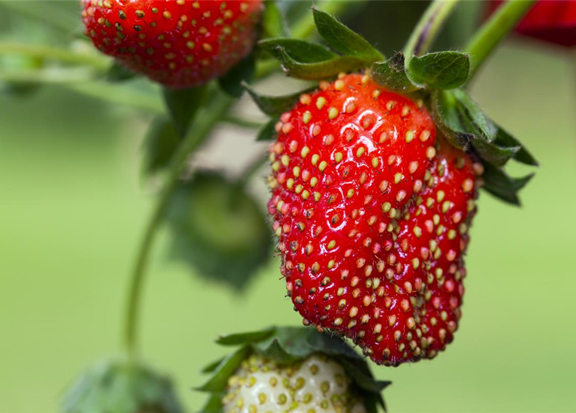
the cluster of leaves seen at [402, 80] distance from viewpoint (m) = 0.154
the ripe red strawberry seen at [369, 219] distance from viewpoint (m) = 0.150
the surface at [331, 292] distance from viewpoint (m) = 0.148
the surface at [249, 262] distance from viewpoint (m) = 0.244
